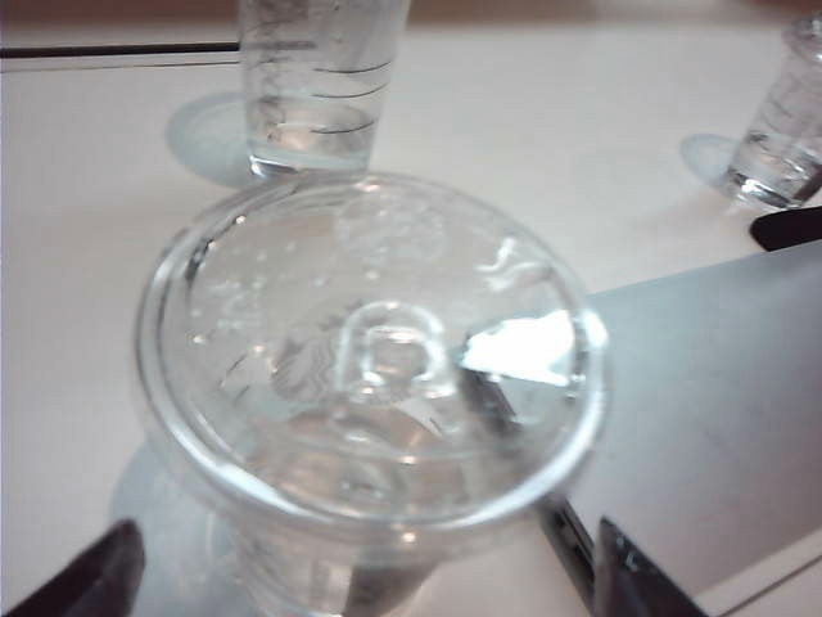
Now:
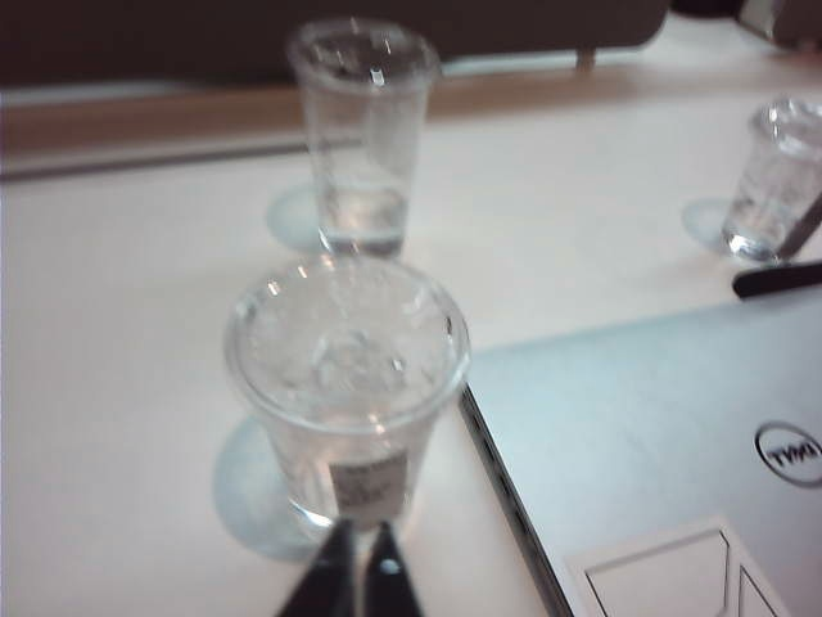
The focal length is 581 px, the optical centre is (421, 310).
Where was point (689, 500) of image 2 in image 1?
[790, 515]
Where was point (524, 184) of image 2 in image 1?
[500, 108]
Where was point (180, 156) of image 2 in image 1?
[35, 50]
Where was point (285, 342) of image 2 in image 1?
[267, 336]
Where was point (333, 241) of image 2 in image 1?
[270, 168]
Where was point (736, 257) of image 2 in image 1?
[746, 200]
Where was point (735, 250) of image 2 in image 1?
[746, 191]
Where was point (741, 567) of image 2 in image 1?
out of view
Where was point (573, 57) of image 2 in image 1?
out of view
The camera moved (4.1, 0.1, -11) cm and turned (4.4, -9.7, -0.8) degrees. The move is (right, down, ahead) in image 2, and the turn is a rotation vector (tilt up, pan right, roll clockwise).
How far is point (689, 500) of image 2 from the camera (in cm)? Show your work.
Same point in image 1: (790, 515)
Lens distortion: small
With the camera's turn undone = (790, 515) rotated by (-4.4, 9.7, 0.8) degrees = (959, 607)
Disparity in x = 959 − 689 = 270 px
Pixels from centre = 959 − 421 = 538 px
Depth = (focal length × move right − pixels from centre × move ahead) ÷ disparity = (581 × 4.1 − 538 × (-11)) ÷ 270 = (2382.1 − (-5918)) ÷ 270 = 8300.1 ÷ 270 = 30.7 cm
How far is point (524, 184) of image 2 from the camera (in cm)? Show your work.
Same point in image 1: (500, 108)
Lens distortion: small
With the camera's turn undone = (500, 108) rotated by (-4.4, 9.7, 0.8) degrees = (603, 152)
Disparity in x = 603 − 524 = 79 px
Pixels from centre = 603 − 421 = 182 px
Depth = (focal length × move right − pixels from centre × move ahead) ÷ disparity = (581 × 4.1 − 182 × (-11)) ÷ 79 = (2382.1 − (-2002)) ÷ 79 = 4384.1 ÷ 79 = 55.5 cm
